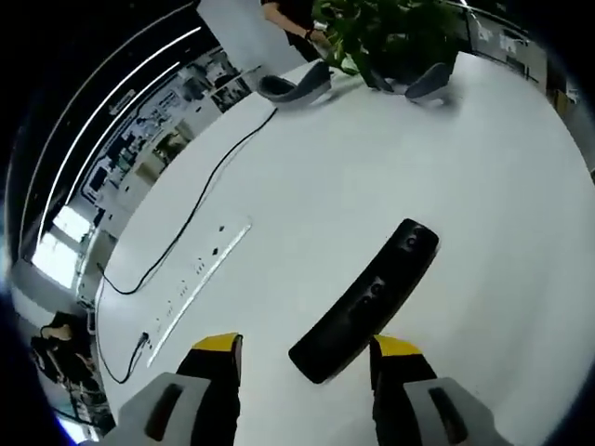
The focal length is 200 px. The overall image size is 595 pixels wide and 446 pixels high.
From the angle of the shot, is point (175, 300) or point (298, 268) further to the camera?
point (175, 300)

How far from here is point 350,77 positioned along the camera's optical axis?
382 mm

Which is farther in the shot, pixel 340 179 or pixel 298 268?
pixel 340 179

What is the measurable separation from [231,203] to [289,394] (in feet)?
0.833

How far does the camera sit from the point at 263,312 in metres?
0.175

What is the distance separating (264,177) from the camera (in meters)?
0.270

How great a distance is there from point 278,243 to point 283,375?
0.132m

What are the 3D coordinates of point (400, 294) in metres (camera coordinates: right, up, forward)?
(0.069, -0.041, 0.132)

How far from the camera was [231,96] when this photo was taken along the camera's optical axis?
1.931 m

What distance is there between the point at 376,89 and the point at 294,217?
1.131 feet

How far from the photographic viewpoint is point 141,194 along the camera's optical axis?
57.86 inches

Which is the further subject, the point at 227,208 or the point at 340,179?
the point at 227,208

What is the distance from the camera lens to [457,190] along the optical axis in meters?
0.157

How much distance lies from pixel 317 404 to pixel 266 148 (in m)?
0.362

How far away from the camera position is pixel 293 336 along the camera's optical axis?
15.4cm

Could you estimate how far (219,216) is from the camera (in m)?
0.269

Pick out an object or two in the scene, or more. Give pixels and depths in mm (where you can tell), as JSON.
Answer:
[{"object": "long black remote", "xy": [369, 295], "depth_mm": 138}, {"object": "white socket strip", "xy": [197, 278], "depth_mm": 228}, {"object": "black cable", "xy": [191, 217]}, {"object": "white table", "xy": [307, 177], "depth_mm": 238}]

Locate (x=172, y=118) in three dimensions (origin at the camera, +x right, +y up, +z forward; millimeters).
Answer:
(-1538, 1373, 1511)
